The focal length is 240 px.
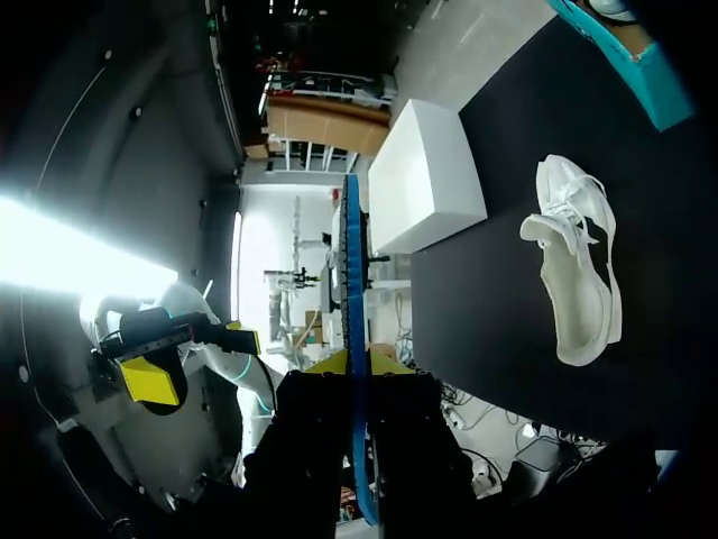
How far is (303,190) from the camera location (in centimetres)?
470.3

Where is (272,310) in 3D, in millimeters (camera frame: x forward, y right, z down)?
(1533, -606, 311)

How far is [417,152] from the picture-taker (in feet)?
1.47

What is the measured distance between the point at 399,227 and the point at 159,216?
3703 millimetres

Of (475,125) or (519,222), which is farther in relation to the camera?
(475,125)

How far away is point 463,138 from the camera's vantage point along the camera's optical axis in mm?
471

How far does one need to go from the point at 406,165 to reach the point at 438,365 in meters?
0.54

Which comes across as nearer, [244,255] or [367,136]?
[367,136]

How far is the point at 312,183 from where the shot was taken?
4.73 meters

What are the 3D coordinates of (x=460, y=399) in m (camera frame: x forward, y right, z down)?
(1.482, 0.760, 1.018)

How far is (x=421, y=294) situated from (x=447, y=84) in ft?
6.48

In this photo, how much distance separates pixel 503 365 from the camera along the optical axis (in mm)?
383

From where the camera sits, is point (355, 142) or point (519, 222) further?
point (355, 142)

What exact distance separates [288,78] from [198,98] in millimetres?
1421

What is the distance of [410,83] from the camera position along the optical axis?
87.02 inches

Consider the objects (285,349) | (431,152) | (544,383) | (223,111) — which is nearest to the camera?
(544,383)

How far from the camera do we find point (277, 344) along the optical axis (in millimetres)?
1371

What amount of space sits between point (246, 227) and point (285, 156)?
5.381 feet

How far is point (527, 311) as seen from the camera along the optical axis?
13.35 inches

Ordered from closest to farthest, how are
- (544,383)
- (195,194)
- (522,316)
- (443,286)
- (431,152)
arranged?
1. (544,383)
2. (522,316)
3. (431,152)
4. (443,286)
5. (195,194)

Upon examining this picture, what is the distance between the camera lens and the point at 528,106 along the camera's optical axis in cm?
28.1

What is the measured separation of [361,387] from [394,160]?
0.59 m

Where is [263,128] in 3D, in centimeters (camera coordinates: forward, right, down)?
(355.2, -177.2, -248.3)
